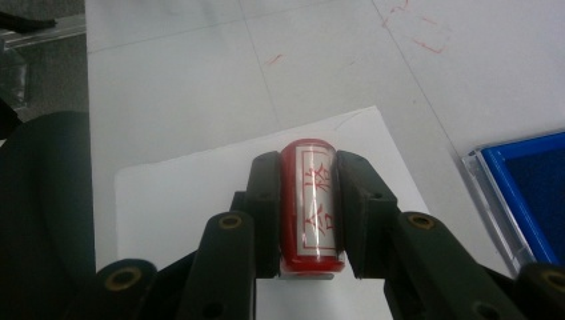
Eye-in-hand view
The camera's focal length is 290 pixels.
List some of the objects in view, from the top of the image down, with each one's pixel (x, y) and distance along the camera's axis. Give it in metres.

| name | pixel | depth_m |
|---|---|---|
| blue ink pad | [529, 175] | 0.142 |
| white paper sheet | [163, 210] | 0.149 |
| black chair | [47, 244] | 0.219 |

